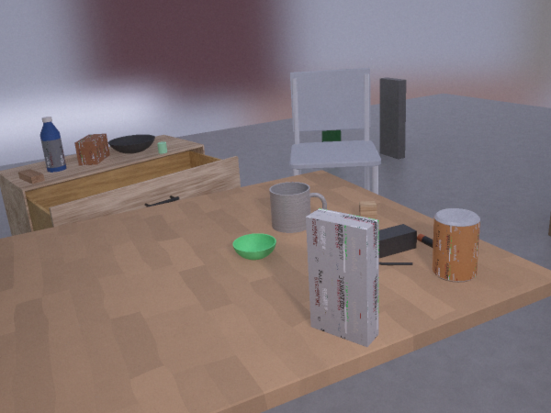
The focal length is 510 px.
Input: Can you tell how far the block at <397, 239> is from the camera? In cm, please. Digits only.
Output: 99.8
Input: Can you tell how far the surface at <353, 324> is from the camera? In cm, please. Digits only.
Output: 74.3
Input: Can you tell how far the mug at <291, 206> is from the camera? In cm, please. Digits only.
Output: 110.7
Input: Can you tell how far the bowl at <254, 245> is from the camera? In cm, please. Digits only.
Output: 106.1
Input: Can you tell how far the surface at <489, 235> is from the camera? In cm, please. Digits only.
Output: 267.5
